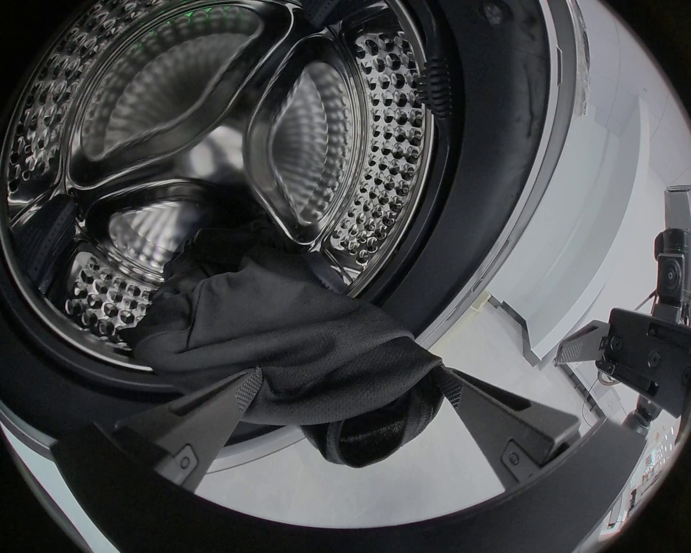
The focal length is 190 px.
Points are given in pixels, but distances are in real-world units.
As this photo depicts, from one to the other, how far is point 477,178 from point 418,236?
6.5 centimetres

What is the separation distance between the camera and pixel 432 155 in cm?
11.5

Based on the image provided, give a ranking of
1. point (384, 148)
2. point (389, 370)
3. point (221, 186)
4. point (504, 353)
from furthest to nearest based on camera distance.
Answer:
1. point (504, 353)
2. point (384, 148)
3. point (221, 186)
4. point (389, 370)

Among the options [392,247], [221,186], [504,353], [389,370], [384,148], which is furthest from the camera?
[504,353]

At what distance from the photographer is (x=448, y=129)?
0.091 meters

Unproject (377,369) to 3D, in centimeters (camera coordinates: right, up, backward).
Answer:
(1.7, -4.8, -8.8)

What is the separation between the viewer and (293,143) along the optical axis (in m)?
0.245

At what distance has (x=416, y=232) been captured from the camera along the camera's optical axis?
0.487 feet

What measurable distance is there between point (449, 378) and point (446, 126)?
15.0 cm

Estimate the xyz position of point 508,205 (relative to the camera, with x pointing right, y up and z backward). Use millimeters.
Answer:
(99, 43, -85)

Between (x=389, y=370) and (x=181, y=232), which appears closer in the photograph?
(x=389, y=370)

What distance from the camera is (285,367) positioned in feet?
0.309

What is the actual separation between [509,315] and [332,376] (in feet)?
8.731

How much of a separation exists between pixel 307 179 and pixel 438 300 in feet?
0.953

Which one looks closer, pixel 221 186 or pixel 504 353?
pixel 221 186

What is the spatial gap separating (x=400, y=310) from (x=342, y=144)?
31.2 centimetres

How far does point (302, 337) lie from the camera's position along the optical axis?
0.104 meters

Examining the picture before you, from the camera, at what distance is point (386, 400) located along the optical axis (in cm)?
7.6

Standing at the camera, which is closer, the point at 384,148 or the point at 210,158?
the point at 210,158

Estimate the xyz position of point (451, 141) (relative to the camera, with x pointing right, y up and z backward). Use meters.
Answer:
(0.071, 0.089, -0.096)

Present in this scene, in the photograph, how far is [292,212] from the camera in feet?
1.073

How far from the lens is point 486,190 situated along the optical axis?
0.089 m
